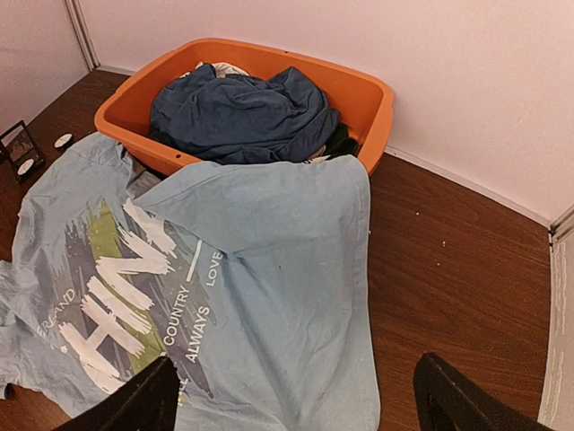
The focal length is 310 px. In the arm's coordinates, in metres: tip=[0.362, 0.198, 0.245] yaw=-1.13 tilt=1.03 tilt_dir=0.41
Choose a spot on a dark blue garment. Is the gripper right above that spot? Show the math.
Dark blue garment: at (236, 118)
Going straight down, the gripper lands at: (285, 394)
Error right in the image ≈ -0.071 m
Error up in the image ≈ 0.333 m
Image right, in the arm's axes = (cos(yaw), sin(yaw)) = (cos(-1.13), sin(-1.13)) = (0.427, -0.904)
Image up, in the arm's axes = (-sin(yaw), cos(yaw)) = (0.904, 0.427)
Move = error right × image right + error up × image up = -0.071 × (0.427, -0.904) + 0.333 × (0.904, 0.427) = (0.271, 0.206) m
New position = tip + move = (0.362, 0.198) + (0.271, 0.206) = (0.633, 0.404) m
Distance to move = √(0.271² + 0.206²) = 0.340 m
Lined up (within 0.02 m)? 0.340 ≥ 0.02, so no
